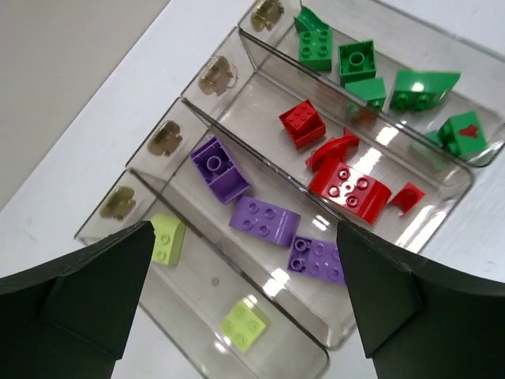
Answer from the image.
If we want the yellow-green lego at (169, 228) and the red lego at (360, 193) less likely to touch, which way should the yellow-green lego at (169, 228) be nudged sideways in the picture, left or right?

Left

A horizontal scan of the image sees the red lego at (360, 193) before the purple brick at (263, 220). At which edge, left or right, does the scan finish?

Left

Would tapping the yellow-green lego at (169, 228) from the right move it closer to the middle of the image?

No

